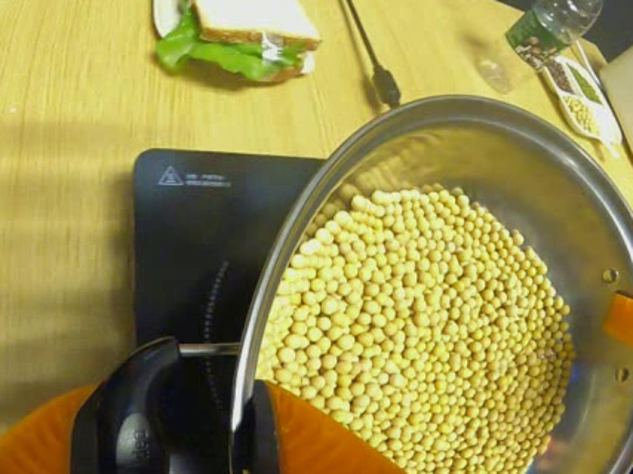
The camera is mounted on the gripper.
Operator: Could you estimate how much farther the spot at [365, 304] is from the camera than the spot at [295, 436]?
Robot: approximately 0.085 metres
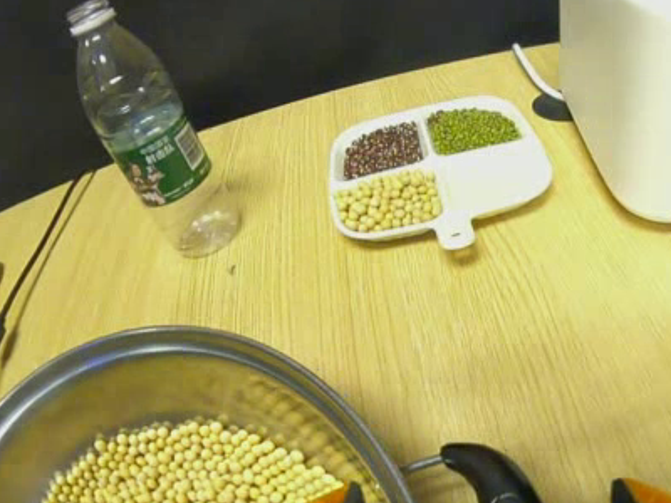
Operator: Could you estimate how much farther the spot at [98, 329] is from the camera than the spot at [138, 336]?
Robot: approximately 0.129 metres
